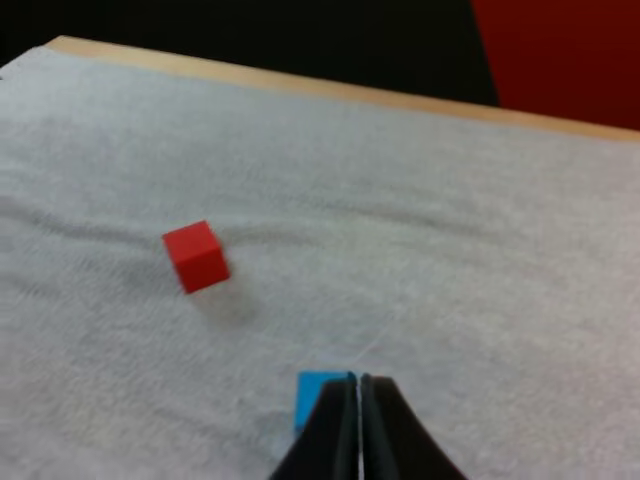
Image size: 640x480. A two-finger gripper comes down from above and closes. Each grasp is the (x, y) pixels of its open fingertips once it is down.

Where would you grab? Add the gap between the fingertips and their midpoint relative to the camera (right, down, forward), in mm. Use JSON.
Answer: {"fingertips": [[161, 277], [231, 252]], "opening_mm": 61, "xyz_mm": [-110, 13, 514]}

